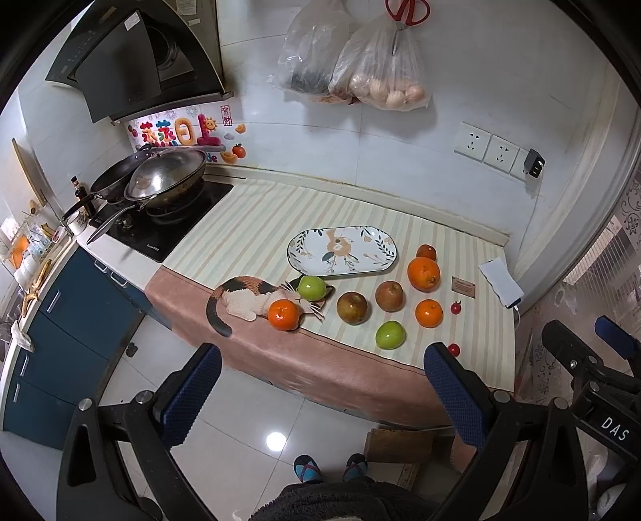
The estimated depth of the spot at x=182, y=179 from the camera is 60.5 centimetres.
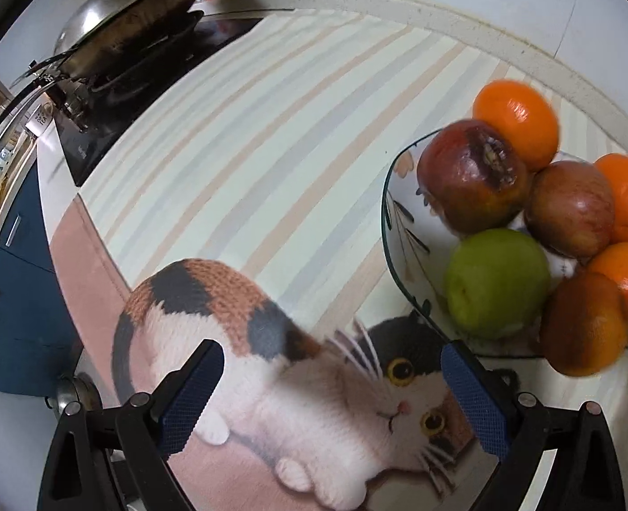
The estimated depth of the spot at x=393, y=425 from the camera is 13.0 centimetres.
